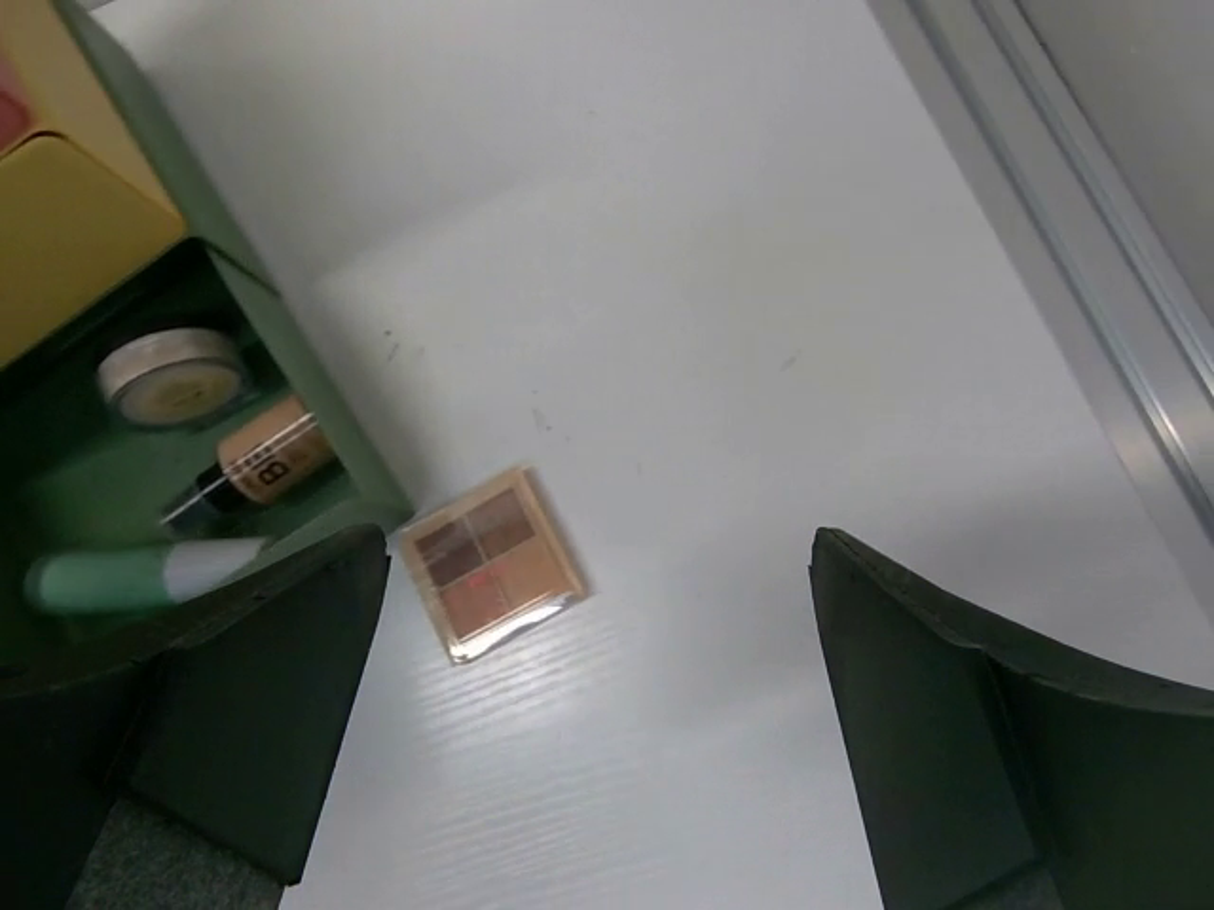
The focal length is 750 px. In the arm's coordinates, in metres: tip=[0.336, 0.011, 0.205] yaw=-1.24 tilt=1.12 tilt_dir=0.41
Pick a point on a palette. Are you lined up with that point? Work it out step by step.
Palette: pixel (490, 564)
Where the gripper would land if lowered straight down: (687, 595)
Gap right in the image ≈ -0.088 m
Gap up in the image ≈ 0.014 m
Image right, in the arm's axes = (cos(yaw), sin(yaw)) = (cos(-1.24), sin(-1.24)) = (0.325, -0.946)
Image up, in the arm's axes = (-sin(yaw), cos(yaw)) = (0.946, 0.325)
Move = gap right · image right + gap up · image up = -0.088 · (0.325, -0.946) + 0.014 · (0.946, 0.325) = (-0.015, 0.088) m
Goal = tip + move = (0.336, 0.011) + (-0.015, 0.088) = (0.321, 0.099) m
Distance to move = √((-0.015)² + 0.088²) = 0.089 m
Lined up (within 0.02 m)? 0.089 ≥ 0.02, so no
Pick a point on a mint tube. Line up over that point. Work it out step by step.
Mint tube: pixel (143, 569)
Where the gripper would land if lowered straight down: (687, 595)
Gap right in the image ≈ -0.245 m
Gap up in the image ≈ 0.011 m
Image right, in the arm's axes = (cos(yaw), sin(yaw)) = (cos(-1.24), sin(-1.24)) = (0.325, -0.946)
Image up, in the arm's axes = (-sin(yaw), cos(yaw)) = (0.946, 0.325)
Move = gap right · image right + gap up · image up = -0.245 · (0.325, -0.946) + 0.011 · (0.946, 0.325) = (-0.069, 0.235) m
Goal = tip + move = (0.336, 0.011) + (-0.069, 0.235) = (0.267, 0.246) m
Distance to move = √((-0.069)² + 0.235²) = 0.245 m
Lined up to begin with (within 0.02 m)? 0.245 ≥ 0.02, so no
